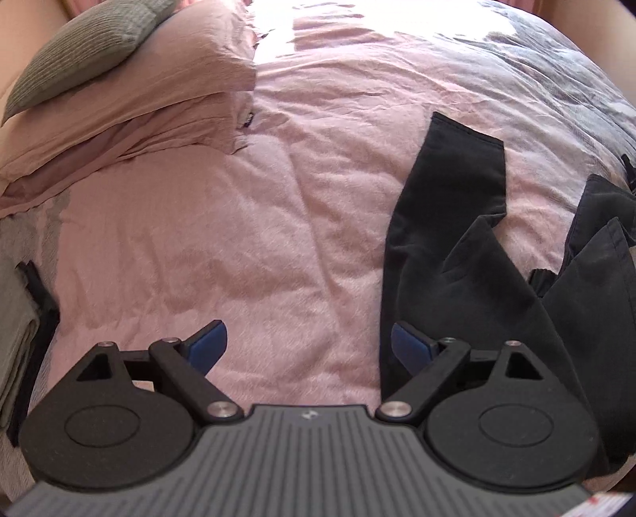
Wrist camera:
Question: Is it the case that the point at column 349, row 346 is closer to the camera than the pink bed at pixel column 247, row 223? Answer in JSON.
Answer: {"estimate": true}

Question: What is the depth value of the point at column 86, row 275 in cm? Answer in JSON.
Answer: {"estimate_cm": 40}

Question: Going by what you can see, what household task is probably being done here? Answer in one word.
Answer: Folding

Question: Depth estimate for the point at column 149, row 21, please. [cm] Answer in JSON.
Answer: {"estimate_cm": 37}

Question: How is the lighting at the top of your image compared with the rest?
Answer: Brighter, with overexposed patches

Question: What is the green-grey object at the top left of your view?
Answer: A pillow

